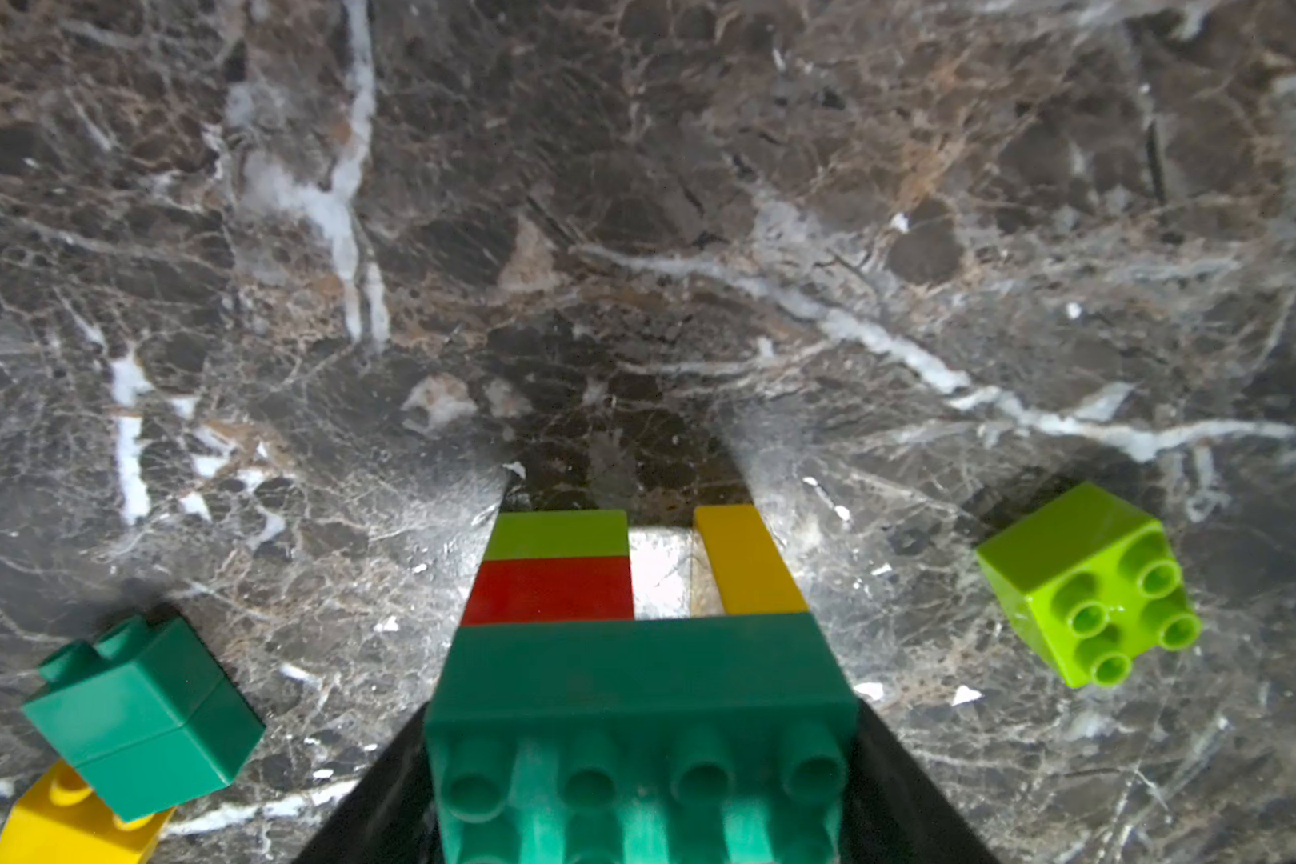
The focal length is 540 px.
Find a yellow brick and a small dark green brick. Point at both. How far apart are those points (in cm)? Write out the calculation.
Yellow brick: at (67, 843), depth ~ 13.7 cm
Small dark green brick: at (143, 716), depth ~ 12.6 cm
Gap across the image ~ 4.7 cm
Depth gap = 13.7 - 12.6 = 1.1 cm
Total distance = sqrt(gap across the image**2 + depth gap**2) = sqrt(4.7**2 + 1.1**2) = 4.8 cm
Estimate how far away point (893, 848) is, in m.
0.070
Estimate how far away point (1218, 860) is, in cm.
18.0
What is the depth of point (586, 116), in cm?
10.6
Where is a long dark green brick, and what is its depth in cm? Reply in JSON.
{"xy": [640, 673], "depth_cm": 8.3}
